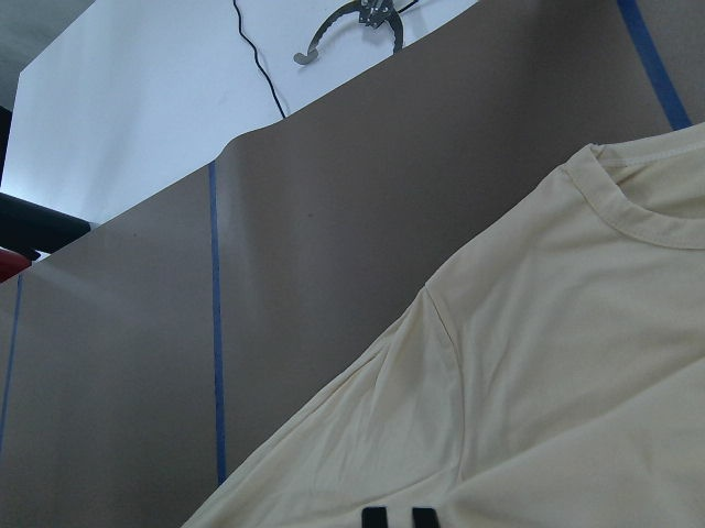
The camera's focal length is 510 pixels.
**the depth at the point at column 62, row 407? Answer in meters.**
0.59 meters

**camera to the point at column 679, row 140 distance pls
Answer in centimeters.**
30 centimeters

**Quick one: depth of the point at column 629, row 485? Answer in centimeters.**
27 centimeters

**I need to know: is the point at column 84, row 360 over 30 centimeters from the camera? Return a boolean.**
true

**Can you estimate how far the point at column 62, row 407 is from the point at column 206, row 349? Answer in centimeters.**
24 centimeters

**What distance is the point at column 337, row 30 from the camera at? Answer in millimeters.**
645 millimeters

